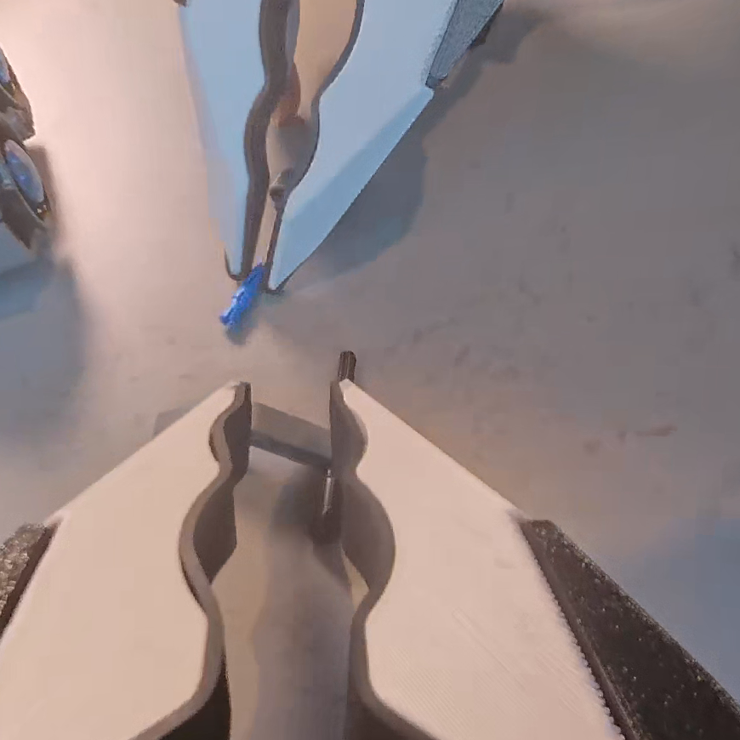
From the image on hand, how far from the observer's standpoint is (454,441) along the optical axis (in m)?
0.184

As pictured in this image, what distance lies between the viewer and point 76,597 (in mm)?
77

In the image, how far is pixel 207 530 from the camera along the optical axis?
3.78 inches

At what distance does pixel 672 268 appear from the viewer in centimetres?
22.4

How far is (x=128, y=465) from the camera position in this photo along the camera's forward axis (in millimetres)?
103

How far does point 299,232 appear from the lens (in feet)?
0.611

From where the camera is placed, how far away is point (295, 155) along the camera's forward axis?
0.230 m
